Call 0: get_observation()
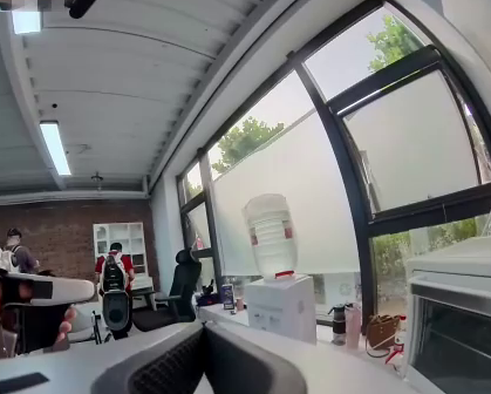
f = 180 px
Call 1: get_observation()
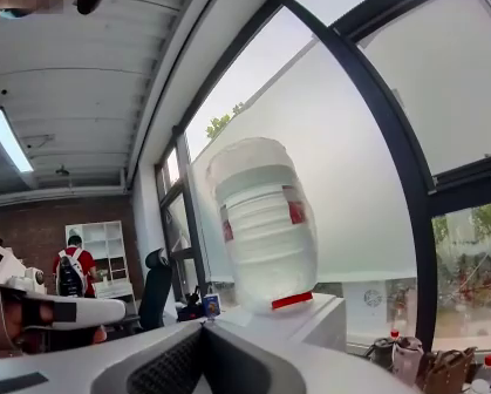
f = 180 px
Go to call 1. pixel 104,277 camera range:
2.13 metres
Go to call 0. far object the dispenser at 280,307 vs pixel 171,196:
Pixel 171,196
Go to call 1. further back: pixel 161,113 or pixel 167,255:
Pixel 167,255
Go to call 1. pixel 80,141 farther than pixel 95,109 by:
0.24 metres
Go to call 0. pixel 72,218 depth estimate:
2.38 metres
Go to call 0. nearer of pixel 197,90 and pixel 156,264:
Pixel 197,90
